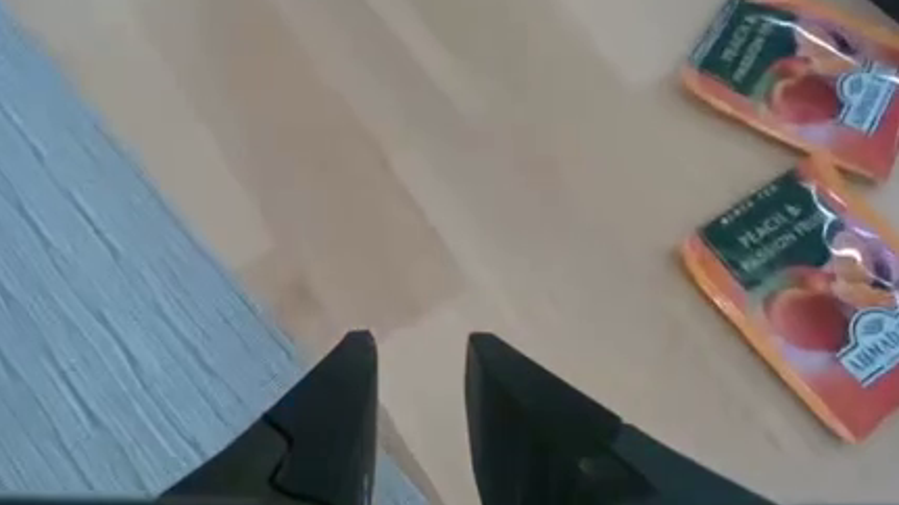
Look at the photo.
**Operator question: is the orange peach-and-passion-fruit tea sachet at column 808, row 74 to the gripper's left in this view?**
no

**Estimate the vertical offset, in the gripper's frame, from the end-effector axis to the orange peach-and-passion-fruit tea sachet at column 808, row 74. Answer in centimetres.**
up: 3.5

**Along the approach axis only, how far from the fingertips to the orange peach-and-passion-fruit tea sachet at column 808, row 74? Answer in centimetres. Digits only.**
15.5

